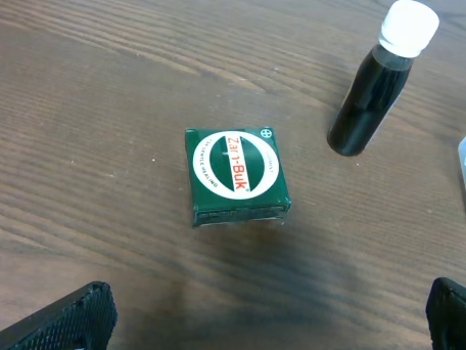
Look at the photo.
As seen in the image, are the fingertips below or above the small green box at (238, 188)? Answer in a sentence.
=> In the image, the fingertips are below the small green box at (238, 188).
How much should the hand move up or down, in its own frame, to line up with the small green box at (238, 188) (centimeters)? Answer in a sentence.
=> The TCP, moving up or down in the gripper's own frame to center on the small green box at (238, 188), needs to go 2.3 cm down.
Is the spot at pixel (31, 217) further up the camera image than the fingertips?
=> Yes.
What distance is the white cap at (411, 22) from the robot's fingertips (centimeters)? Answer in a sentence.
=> The gap between the jaw tips and the white cap at (411, 22) is about 18.4 cm.
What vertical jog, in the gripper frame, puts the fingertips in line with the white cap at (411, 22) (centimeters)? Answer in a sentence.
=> The up/down move of the end effector in its own frame that lines it up with the white cap at (411, 22) is 7.1 cm up.
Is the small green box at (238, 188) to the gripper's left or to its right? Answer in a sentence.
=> For alignment with the small green box at (238, 188), the direction of travel is left.
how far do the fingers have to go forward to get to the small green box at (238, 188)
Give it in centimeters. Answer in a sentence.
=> The approach-axis offset between the TCP and the small green box at (238, 188) is 11.3 cm.
